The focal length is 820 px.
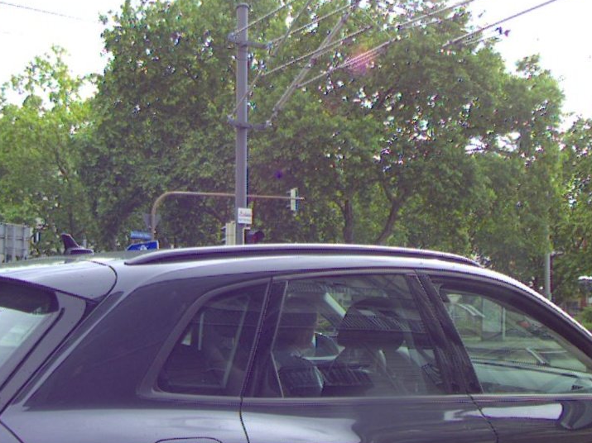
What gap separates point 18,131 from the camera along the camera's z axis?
57577mm

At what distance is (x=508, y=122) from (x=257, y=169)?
46.4ft

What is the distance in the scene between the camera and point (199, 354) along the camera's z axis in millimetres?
2424

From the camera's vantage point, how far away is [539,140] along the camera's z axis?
143 ft

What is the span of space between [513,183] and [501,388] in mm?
47625

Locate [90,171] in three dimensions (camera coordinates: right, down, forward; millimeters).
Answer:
(-11306, -2668, 43939)

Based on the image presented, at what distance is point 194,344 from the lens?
2420 millimetres

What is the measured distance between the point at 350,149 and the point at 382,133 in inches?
70.1

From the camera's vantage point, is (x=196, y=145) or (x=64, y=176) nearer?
(x=196, y=145)

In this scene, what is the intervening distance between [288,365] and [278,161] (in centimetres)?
3420

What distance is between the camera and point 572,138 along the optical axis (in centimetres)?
8205

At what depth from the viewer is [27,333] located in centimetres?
201

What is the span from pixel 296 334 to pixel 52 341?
5.97 ft

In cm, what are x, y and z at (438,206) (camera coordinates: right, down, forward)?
(830, -77, 5116)

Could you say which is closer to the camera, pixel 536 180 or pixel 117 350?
pixel 117 350

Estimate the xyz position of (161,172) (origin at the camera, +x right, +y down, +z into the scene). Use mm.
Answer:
(-7345, -2579, 44104)

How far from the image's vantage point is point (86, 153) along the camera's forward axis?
1709 inches

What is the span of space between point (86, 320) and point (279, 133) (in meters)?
35.6

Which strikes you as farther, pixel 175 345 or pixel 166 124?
pixel 166 124

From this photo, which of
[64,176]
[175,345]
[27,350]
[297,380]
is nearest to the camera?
[27,350]

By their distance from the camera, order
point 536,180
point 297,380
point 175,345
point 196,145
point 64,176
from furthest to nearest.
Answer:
point 64,176 → point 536,180 → point 196,145 → point 297,380 → point 175,345

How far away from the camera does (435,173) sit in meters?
38.3

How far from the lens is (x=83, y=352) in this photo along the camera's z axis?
2067mm
